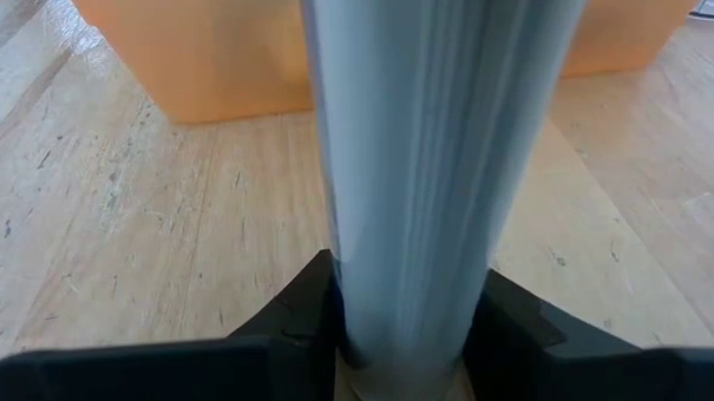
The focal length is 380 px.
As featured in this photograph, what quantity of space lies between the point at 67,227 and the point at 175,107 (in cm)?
4.9

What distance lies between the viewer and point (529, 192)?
0.361ft

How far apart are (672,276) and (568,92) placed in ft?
0.241

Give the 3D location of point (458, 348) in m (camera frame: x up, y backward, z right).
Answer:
(-0.031, -0.079, 0.021)

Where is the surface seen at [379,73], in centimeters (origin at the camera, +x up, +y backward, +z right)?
(1.5, -4.4, 0.3)

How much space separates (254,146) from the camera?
0.421ft

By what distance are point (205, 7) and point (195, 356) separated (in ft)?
0.347

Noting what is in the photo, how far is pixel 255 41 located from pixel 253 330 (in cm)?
9.2

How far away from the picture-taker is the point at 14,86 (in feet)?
0.493

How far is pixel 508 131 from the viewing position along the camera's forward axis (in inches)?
1.91

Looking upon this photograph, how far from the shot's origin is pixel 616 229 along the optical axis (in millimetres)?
101

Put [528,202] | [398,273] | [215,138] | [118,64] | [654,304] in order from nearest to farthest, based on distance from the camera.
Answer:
[398,273] < [654,304] < [528,202] < [215,138] < [118,64]

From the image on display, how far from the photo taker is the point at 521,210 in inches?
4.20

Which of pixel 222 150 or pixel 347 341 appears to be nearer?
pixel 347 341

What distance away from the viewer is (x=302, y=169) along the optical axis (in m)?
0.121

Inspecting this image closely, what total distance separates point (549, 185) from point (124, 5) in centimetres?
13.0

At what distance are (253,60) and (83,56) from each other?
0.091 meters

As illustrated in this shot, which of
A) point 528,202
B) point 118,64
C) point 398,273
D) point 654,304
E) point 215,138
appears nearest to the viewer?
point 398,273

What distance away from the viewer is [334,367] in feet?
0.269

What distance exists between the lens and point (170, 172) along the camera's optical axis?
121 millimetres

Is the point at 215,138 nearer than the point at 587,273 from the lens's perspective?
No

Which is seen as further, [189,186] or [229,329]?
[189,186]

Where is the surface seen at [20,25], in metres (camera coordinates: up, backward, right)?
(0.080, -0.177, -0.153)
